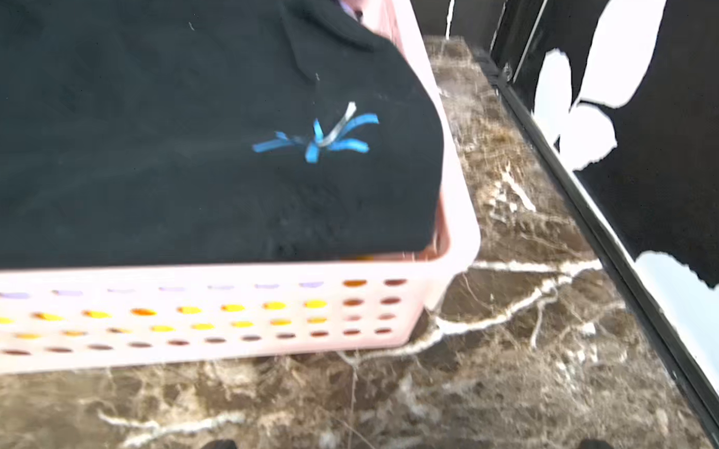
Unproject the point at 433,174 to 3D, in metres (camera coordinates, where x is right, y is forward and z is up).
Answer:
(0.028, 0.127, 0.017)

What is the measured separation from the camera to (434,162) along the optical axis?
0.130 metres

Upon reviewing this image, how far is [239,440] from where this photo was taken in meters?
0.154

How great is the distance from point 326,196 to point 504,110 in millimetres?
270

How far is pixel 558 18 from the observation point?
0.359 m

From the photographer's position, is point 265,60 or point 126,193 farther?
point 265,60

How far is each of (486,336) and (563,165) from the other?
0.260 meters

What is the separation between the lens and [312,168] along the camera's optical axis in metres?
0.119

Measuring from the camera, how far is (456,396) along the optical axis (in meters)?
0.165

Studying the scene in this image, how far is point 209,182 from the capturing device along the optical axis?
0.383 feet

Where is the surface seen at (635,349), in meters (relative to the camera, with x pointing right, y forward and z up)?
(0.163, 0.182, -0.068)

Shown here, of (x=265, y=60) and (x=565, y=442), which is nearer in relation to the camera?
(x=565, y=442)

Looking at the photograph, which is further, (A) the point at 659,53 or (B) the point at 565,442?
(A) the point at 659,53

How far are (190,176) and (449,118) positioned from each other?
24.4 cm

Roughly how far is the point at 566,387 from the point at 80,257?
0.211 meters

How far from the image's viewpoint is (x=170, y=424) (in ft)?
0.517

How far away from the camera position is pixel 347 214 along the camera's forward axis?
116 millimetres

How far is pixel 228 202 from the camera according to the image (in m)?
0.114

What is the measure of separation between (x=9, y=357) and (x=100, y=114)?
102 mm

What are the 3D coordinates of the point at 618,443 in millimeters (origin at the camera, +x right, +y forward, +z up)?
(130, 152, -102)

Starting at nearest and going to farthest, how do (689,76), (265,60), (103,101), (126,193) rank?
(126,193), (103,101), (265,60), (689,76)

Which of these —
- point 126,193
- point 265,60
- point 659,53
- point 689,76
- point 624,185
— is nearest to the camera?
point 126,193

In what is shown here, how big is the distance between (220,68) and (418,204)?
0.475 ft
